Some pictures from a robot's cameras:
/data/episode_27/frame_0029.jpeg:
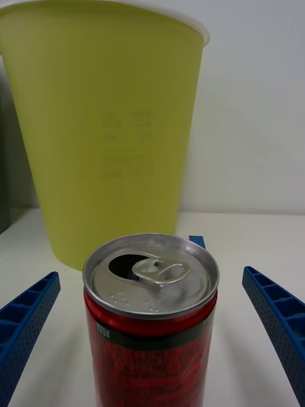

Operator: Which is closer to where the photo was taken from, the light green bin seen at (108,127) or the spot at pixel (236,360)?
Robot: Looks like the spot at pixel (236,360).
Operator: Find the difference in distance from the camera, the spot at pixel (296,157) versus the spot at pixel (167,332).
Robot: It's 31.2 cm deeper.
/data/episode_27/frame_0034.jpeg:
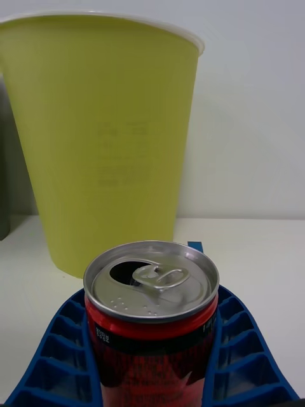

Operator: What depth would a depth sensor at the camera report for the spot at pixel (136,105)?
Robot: Its depth is about 20.6 cm.
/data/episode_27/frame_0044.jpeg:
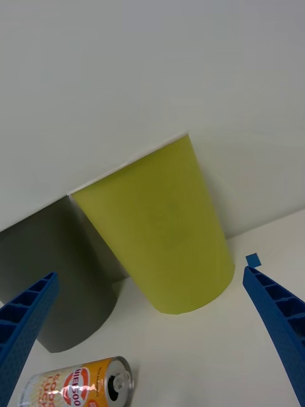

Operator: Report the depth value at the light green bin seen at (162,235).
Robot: The depth is 32.6 cm.
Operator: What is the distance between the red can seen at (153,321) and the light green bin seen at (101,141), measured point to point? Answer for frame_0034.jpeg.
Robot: About 16.3 cm apart.
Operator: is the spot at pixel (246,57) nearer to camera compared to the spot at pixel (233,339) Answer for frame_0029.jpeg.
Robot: No.
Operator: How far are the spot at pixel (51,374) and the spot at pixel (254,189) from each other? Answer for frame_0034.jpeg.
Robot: Around 39.4 cm, point to point.
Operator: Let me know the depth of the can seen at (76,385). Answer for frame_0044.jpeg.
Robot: I'd estimate 26.5 cm.
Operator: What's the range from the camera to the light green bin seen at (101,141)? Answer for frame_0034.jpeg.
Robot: That's 21.1 cm.
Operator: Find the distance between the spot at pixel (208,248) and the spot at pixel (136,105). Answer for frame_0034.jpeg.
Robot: roughly 20.8 cm
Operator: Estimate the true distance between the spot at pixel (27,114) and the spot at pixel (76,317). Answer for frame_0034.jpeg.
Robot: Around 18.0 cm.
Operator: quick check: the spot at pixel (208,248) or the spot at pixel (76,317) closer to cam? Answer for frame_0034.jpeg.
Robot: The spot at pixel (76,317), it seems.
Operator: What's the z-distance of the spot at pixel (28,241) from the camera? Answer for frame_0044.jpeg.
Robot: 37.4 cm.
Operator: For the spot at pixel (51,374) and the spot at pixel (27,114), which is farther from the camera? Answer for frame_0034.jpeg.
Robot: Farther: the spot at pixel (27,114)
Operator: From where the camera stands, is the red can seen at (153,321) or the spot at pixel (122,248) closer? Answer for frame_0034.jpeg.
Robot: Going with the red can seen at (153,321).
